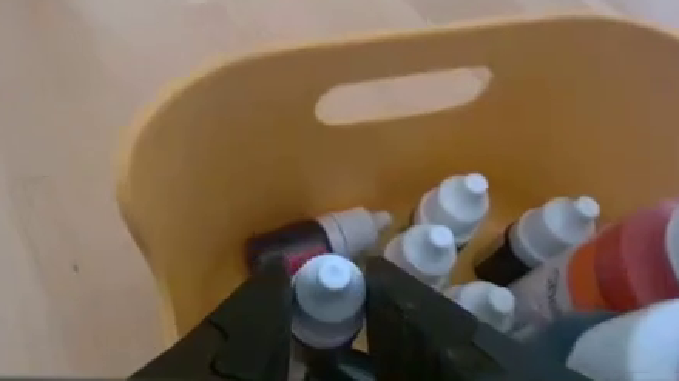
Nearer to camera: the surface at <462, 80>, or the white-capped food coloring bottle near <326, 296>?
Answer: The white-capped food coloring bottle near <326, 296>
What is the depth value of the orange tray near <250, 147>, in centimeters?
Answer: 12.4 centimeters
How far is the surface at <488, 179> from me, looking through this camera, in centimeters?
Answer: 16.9 centimeters
Work out how far the surface at <633, 346> is from the camera's viewpoint. Report lengths in centimeters.
Answer: 7.3 centimeters
Work out which of the surface at <496, 222> and the surface at <124, 333> is closer to the camera.
Answer: The surface at <124, 333>
